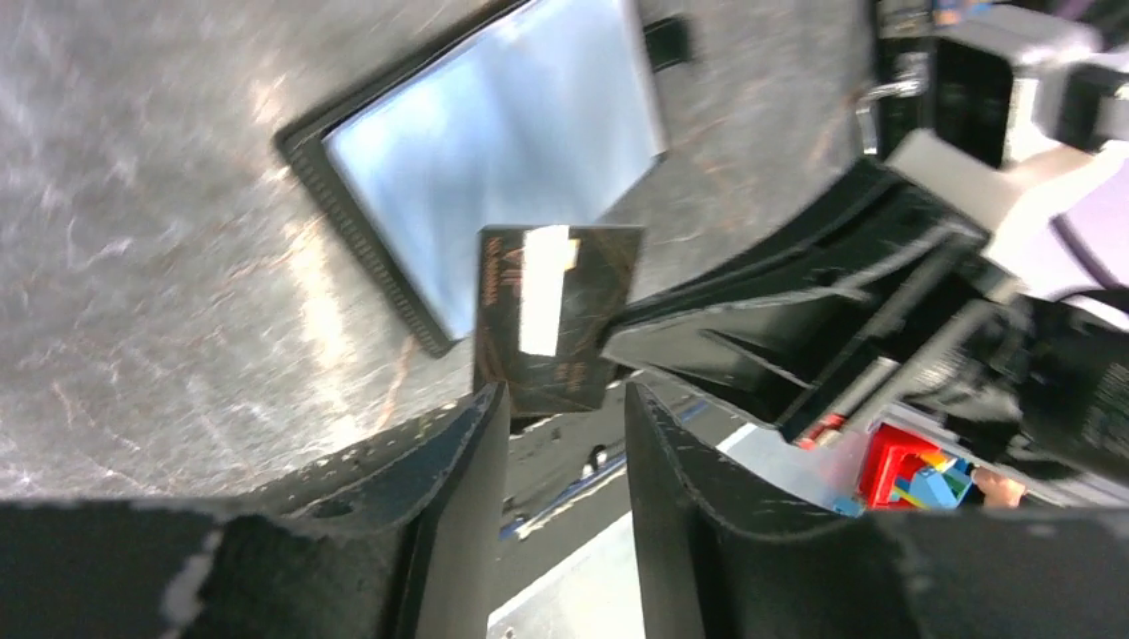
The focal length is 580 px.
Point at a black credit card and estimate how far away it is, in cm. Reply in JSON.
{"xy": [554, 269], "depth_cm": 19.1}
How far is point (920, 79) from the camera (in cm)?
39.7
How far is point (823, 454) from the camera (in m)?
0.690
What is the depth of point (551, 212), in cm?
24.9
